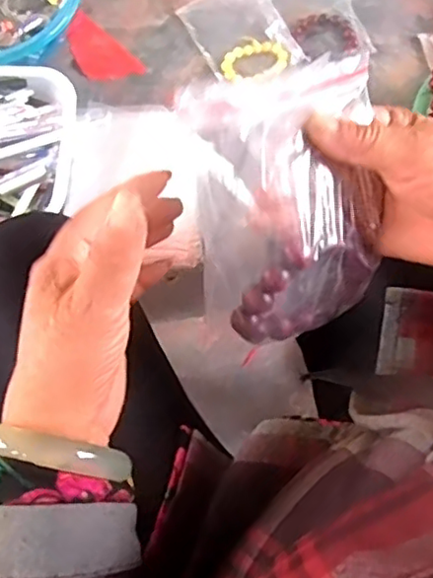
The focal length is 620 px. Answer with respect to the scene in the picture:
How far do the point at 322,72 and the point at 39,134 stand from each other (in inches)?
17.28

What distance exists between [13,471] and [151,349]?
213mm

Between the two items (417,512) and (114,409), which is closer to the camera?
(417,512)

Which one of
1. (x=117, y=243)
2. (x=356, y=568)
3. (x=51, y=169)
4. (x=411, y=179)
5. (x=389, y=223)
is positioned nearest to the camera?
(x=356, y=568)

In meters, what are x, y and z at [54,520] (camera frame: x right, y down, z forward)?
(-0.067, 0.095, 0.256)

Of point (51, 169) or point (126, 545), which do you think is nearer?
point (126, 545)

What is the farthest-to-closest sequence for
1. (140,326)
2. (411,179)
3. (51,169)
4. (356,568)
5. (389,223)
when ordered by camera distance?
1. (51,169)
2. (140,326)
3. (389,223)
4. (411,179)
5. (356,568)

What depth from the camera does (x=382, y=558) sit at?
0.204 m

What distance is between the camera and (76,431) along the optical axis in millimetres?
275

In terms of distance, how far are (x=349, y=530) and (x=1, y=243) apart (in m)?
0.295

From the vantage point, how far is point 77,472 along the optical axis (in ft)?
0.885

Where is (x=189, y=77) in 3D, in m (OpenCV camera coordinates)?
(-0.034, -0.271, 0.781)

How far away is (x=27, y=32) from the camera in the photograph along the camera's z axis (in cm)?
73.6

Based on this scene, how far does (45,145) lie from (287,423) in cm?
43.9

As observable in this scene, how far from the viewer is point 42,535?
25.4 cm

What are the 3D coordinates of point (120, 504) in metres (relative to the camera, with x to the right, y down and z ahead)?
(-0.044, 0.098, 0.285)

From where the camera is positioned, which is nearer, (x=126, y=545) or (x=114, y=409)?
(x=126, y=545)

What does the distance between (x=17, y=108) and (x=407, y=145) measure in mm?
500

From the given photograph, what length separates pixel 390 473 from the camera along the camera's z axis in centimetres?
27.2

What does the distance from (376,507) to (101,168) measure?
0.549m

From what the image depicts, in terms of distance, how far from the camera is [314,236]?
1.043 feet

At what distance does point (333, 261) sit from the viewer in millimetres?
333

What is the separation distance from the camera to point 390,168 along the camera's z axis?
302 millimetres
